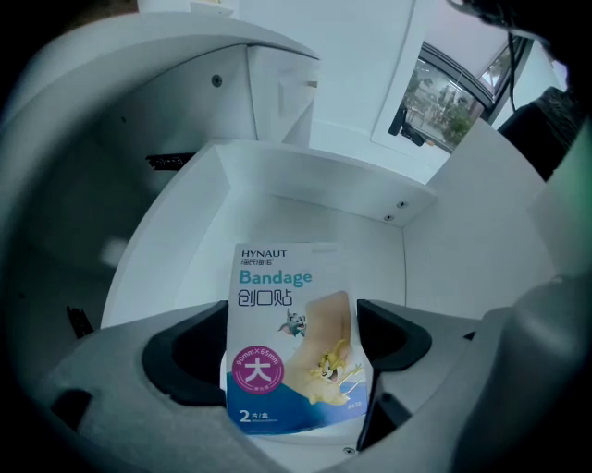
**Question:** If you measured straight from the bandage packet @ [282, 306] to the drawer @ [305, 208] with a ruler, what would you get?
**Answer:** Around 14.3 centimeters.

**Question:** How much distance separates the camera from the bandage packet @ [282, 306]?
**Answer:** Around 8.8 centimeters.

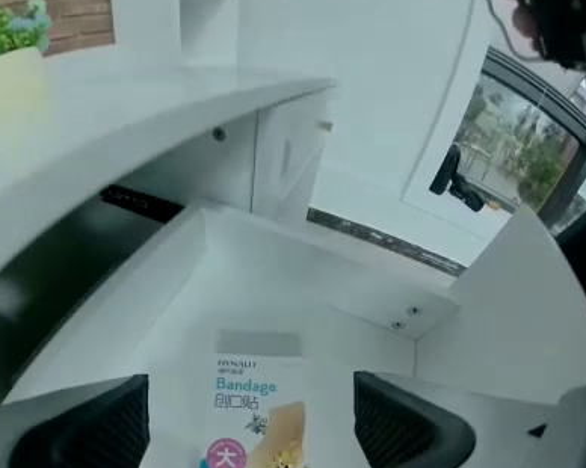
**Question:** If you measured straight from the open white drawer @ [278, 278] to the spot at [413, 126] with a ruler, what would you get?
**Answer:** Around 96.8 centimeters.

**Question:** How much distance separates the camera from the open white drawer @ [278, 278]?
**Answer:** Around 26.4 centimeters.

